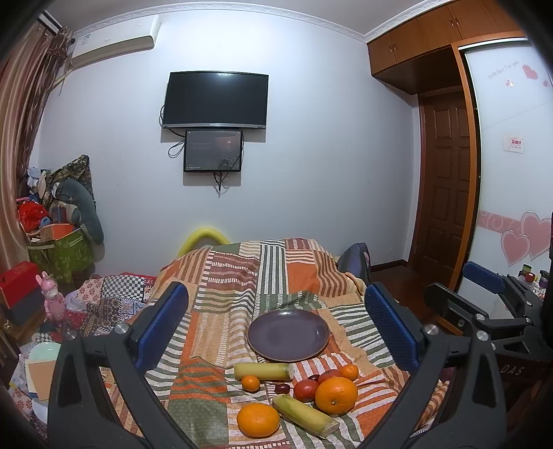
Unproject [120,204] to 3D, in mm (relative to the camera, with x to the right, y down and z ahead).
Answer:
(-1154, -135, 1255)

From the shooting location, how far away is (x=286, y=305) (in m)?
0.607

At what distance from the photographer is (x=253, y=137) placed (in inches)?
57.28

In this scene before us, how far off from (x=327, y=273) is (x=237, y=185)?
3.144 feet

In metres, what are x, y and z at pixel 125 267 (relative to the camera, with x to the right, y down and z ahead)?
(-1.208, 0.354, 1.348)

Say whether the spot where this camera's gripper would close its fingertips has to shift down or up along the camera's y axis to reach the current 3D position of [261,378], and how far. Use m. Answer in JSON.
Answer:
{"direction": "down", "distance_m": 0.256}

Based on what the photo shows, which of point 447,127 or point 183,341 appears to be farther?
point 447,127

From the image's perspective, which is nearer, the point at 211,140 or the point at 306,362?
the point at 306,362

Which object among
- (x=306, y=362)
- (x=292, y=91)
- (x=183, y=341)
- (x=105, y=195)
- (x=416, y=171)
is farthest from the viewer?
(x=416, y=171)

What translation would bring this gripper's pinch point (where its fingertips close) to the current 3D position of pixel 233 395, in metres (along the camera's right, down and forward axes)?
(-0.075, 0.266, 0.143)

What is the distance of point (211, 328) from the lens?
1.598 feet

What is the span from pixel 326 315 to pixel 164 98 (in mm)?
1639

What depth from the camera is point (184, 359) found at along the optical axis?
0.360 meters

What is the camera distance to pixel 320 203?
5.662 feet

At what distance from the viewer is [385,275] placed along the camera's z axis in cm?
202.6

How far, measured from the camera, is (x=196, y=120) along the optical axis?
124.3 cm

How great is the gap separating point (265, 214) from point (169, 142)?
897 mm

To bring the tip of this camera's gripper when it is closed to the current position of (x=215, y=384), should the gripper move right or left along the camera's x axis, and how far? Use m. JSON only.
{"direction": "left", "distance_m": 0.112}

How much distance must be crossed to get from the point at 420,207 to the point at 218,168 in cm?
208.4

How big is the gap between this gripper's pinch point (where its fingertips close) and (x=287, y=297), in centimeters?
55.1

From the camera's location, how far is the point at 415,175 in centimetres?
200.0

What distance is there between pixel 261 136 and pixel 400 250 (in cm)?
196.9

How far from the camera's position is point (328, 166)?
5.503 ft

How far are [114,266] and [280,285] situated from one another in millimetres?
1463

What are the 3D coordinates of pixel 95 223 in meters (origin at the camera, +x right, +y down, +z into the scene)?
(-1.325, 0.007, 1.129)

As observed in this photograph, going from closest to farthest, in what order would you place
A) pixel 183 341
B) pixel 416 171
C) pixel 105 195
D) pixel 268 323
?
pixel 183 341 → pixel 268 323 → pixel 105 195 → pixel 416 171

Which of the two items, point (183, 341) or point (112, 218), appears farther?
point (112, 218)
